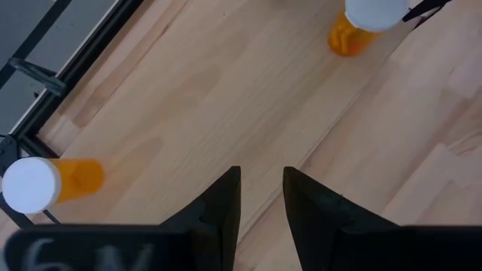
> Distance-wise, which is closer to the fingertips: the bottle at pixel (369, 17) or the white cap at pixel (32, 181)?
bottle
